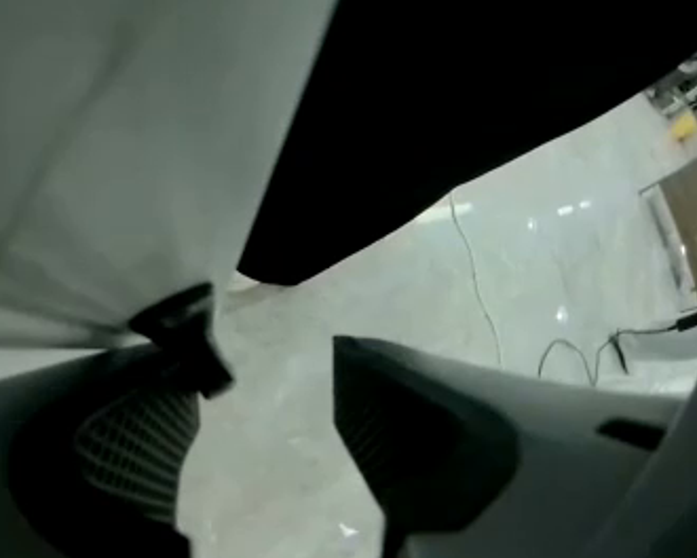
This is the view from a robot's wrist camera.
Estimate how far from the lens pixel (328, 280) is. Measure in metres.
approx. 0.721 metres
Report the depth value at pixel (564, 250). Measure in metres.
approx. 1.144 metres
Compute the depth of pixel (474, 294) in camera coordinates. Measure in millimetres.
approx. 899 millimetres
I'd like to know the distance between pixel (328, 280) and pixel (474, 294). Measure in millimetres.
approx. 428 millimetres
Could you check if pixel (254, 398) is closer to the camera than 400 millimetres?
no
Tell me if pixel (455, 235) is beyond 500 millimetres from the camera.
yes
